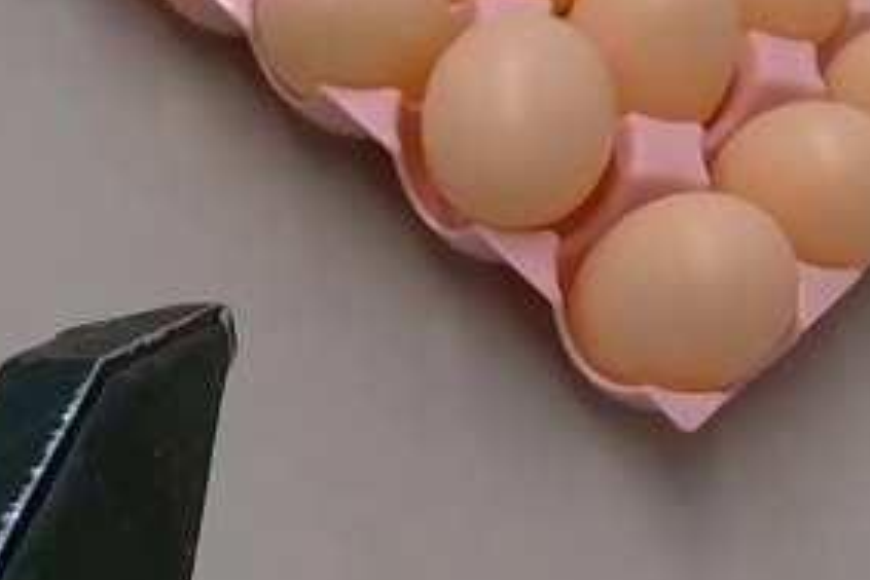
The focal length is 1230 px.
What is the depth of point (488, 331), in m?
0.262
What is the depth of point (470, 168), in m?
0.235
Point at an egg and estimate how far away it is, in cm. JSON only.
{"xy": [519, 115], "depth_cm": 23.4}
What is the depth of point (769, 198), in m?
0.254
